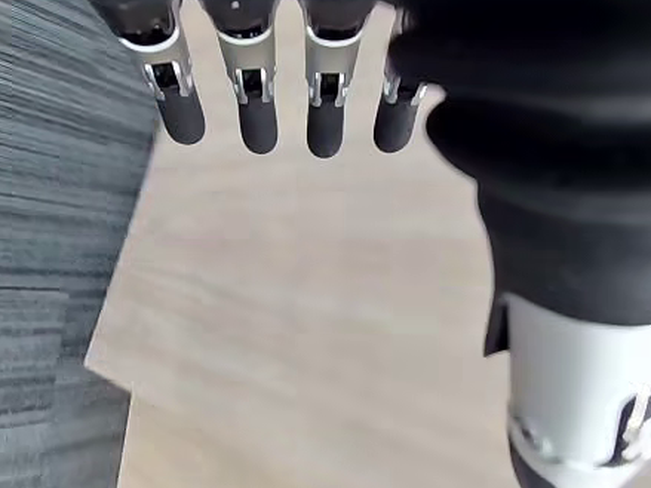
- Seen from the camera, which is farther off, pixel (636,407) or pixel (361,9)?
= pixel (636,407)
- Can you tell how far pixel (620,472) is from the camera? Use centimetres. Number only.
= 11.6
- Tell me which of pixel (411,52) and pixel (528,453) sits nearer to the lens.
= pixel (411,52)
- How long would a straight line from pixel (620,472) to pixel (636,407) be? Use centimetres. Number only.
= 2.8
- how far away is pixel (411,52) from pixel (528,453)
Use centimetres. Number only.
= 10.8
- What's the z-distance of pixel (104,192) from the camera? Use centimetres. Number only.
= 65.8
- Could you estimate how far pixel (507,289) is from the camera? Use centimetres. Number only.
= 9.3
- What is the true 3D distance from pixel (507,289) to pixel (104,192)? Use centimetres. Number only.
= 67.9
